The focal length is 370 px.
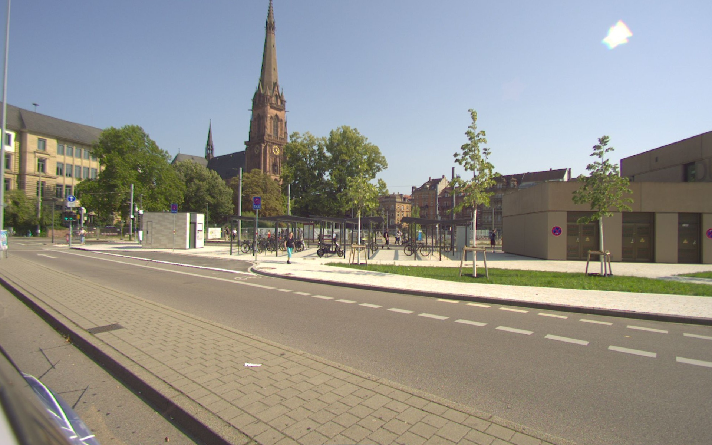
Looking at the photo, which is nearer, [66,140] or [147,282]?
[147,282]

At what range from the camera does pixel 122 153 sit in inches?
2722

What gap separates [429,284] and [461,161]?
5469 mm

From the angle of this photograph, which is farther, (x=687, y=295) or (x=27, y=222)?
(x=27, y=222)

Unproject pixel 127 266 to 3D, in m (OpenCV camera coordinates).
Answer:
(-9.45, 1.87, 15.65)

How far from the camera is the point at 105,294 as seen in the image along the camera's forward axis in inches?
297

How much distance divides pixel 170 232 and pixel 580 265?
91.6 ft

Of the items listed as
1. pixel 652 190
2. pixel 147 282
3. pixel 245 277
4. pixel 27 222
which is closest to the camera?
pixel 147 282

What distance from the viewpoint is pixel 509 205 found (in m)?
29.1

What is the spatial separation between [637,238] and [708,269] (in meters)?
3.52

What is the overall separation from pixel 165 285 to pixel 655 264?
23867 mm

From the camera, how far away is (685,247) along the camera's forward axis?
21304mm

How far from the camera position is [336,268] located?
1637cm

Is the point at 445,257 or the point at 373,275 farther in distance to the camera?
the point at 445,257

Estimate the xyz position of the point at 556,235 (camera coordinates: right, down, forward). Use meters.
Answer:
(12.02, 0.79, 21.60)

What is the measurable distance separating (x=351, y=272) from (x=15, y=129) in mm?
84832

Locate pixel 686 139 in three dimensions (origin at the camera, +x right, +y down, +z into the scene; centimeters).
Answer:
(2087, -494, 2299)

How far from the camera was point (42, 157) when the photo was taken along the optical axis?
7192 centimetres

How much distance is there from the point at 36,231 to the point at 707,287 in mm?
81556

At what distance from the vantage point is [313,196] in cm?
6541

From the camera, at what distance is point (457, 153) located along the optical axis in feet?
44.0

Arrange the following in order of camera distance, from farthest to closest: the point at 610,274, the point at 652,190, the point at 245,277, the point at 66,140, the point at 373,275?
the point at 66,140
the point at 652,190
the point at 610,274
the point at 373,275
the point at 245,277

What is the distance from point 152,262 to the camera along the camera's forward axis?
60.3 ft
